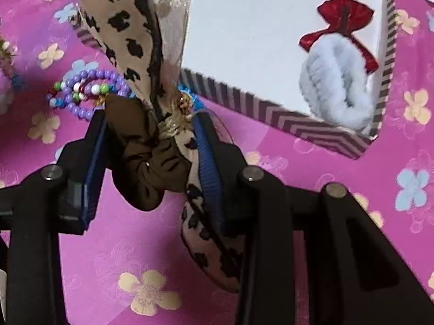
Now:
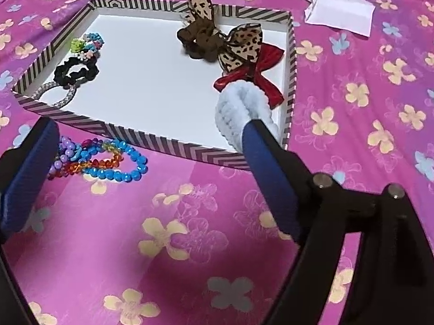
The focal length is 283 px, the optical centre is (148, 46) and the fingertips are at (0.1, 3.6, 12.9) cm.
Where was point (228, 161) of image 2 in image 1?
[307, 132]
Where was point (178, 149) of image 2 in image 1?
[251, 107]
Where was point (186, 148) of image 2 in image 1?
[261, 107]
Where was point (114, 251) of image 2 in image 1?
[150, 218]
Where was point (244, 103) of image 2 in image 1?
[338, 62]
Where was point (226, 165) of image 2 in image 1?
[304, 137]
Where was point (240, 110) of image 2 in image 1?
[334, 68]
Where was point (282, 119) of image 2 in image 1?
[374, 91]
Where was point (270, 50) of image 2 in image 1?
[365, 11]
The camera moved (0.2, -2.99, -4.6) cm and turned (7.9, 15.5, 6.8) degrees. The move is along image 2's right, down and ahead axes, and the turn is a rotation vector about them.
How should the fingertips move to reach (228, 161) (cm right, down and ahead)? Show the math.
Match in image 1: (307, 132)
Lens distortion: too large to triangulate
Depth by eye ~ 24.1 cm
Right of the camera ~ 7.5 cm
Down from the camera ~ 10.8 cm
From the fingertips = (right, down, depth) - fingertips = (7.5, 10.8, 24.1) - (0.1, 3.6, 12.9) = (7.4, 7.2, 11.2) cm
Between the fingers? no
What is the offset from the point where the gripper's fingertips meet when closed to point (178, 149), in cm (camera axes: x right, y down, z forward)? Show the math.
Match in image 1: (251, 107)
Lens distortion: too large to triangulate
Depth by eye ~ 25.7 cm
Right of the camera ~ 2.9 cm
Down from the camera ~ 9.9 cm
From the fingertips = (right, down, depth) - fingertips = (2.9, 9.9, 25.7) - (0.1, 3.6, 12.9) = (2.8, 6.3, 12.8) cm
Between the fingers? no
